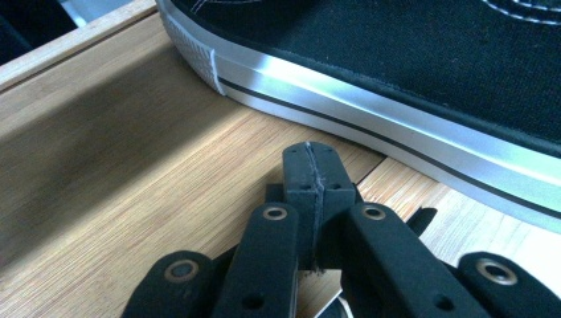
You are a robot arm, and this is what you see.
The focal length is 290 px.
Q: distance between point (331, 76) and point (81, 78) (cm)?
Answer:
15.0 cm
Q: distance between point (326, 213) and point (56, 78) (cm)?
Answer:
18.6 cm
Q: distance between point (52, 123) and point (110, 69) (cm)?
Answer:
4.4 cm
